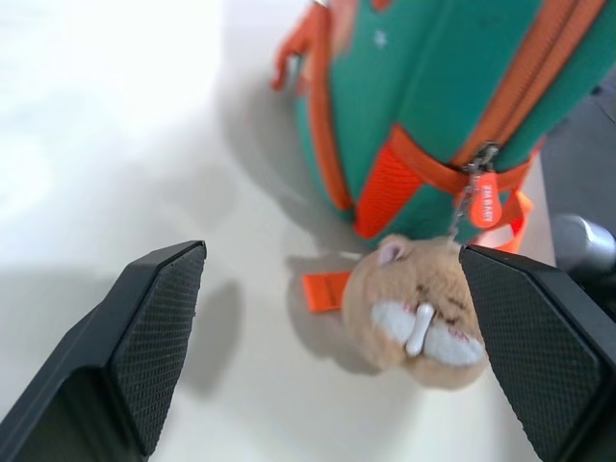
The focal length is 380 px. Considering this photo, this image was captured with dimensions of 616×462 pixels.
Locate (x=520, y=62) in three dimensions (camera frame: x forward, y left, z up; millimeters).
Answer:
(109, -62, 50)

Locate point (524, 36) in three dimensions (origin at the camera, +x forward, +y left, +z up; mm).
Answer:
(103, -60, 54)

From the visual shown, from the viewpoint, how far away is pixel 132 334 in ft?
0.205

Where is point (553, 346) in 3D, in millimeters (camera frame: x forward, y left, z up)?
(66, -43, -20)

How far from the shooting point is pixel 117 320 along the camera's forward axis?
63 mm

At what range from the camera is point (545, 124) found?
0.427ft

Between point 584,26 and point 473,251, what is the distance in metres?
0.068

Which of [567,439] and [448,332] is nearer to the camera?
[567,439]

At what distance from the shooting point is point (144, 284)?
0.071 meters

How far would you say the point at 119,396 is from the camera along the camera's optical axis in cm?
6.0

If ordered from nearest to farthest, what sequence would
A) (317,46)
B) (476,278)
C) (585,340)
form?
(585,340) < (476,278) < (317,46)

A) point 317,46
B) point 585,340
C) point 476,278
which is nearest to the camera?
point 585,340

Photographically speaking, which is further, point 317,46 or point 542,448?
point 317,46

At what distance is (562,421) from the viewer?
2.51 inches

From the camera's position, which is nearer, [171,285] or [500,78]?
[171,285]

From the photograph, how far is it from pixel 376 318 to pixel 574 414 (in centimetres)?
8.3

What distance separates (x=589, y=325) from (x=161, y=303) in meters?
0.076

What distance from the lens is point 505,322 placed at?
0.267ft

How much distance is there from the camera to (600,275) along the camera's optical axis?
441mm

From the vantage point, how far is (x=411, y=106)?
0.442ft

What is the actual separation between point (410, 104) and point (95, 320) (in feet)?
0.386

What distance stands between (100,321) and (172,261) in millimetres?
22

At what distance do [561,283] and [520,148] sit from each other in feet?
0.266
